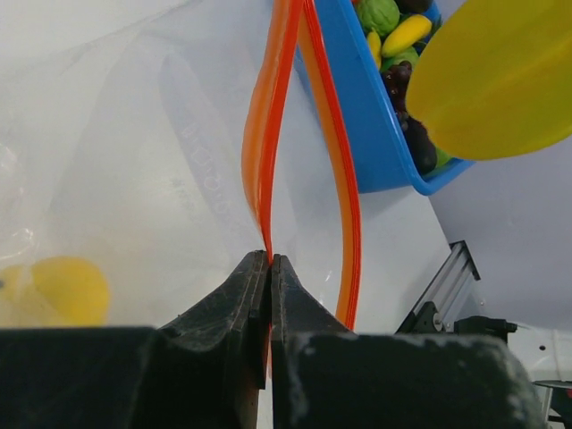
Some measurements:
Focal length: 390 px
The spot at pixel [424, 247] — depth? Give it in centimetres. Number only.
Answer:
71
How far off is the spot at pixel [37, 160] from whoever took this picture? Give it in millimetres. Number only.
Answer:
315
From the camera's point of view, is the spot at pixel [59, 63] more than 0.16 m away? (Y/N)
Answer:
Y
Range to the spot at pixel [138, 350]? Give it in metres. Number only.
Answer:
0.03
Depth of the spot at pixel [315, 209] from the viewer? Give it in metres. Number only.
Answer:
0.53
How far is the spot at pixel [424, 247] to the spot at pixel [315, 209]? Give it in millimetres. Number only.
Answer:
287
